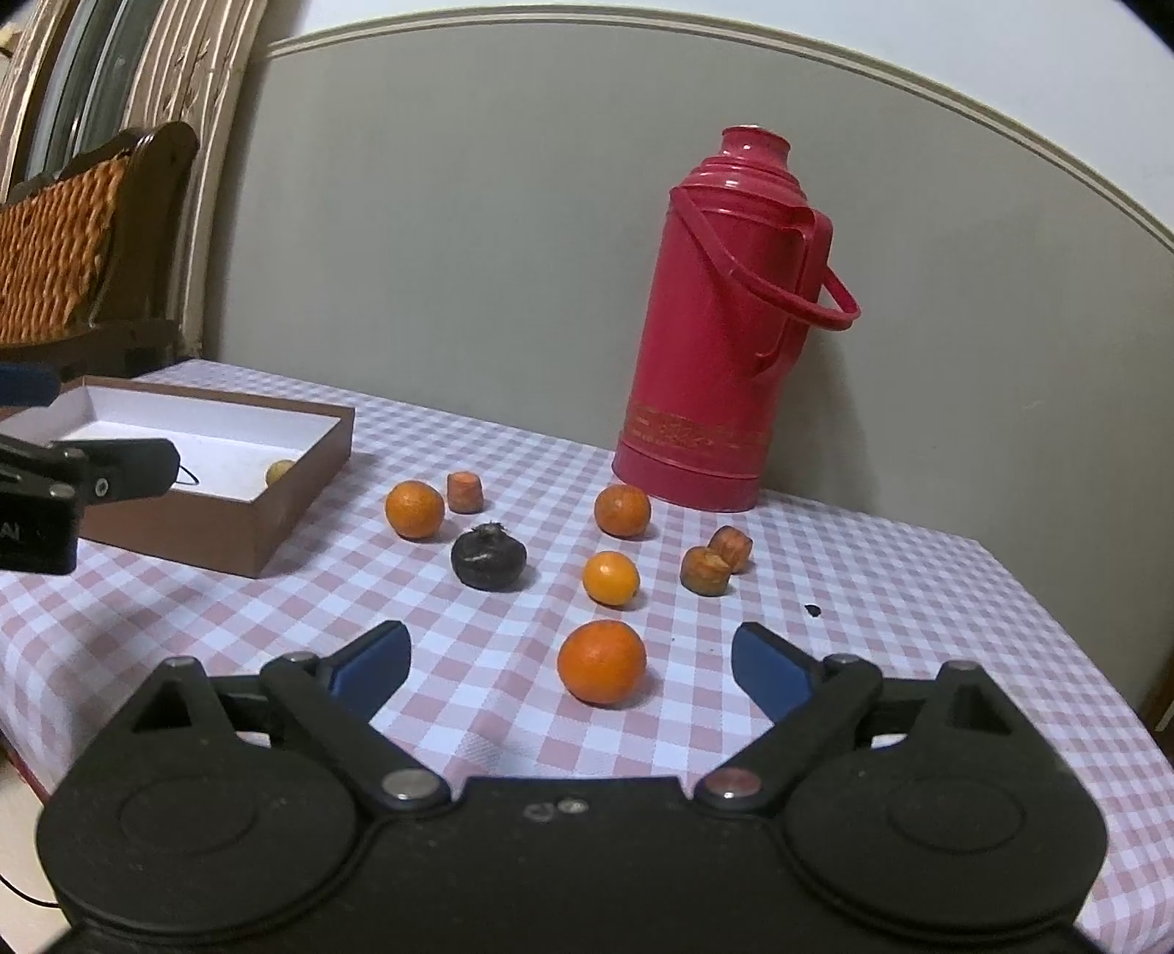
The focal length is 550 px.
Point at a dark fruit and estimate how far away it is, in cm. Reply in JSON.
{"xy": [489, 558], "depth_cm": 30.4}
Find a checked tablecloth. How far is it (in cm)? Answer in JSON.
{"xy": [221, 631], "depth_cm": 21.8}
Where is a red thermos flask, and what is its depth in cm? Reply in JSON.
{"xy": [720, 330], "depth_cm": 44.5}
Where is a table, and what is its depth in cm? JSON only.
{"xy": [918, 587], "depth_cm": 41.0}
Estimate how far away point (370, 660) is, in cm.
11.0
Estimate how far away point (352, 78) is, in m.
0.579
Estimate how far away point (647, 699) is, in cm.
24.4
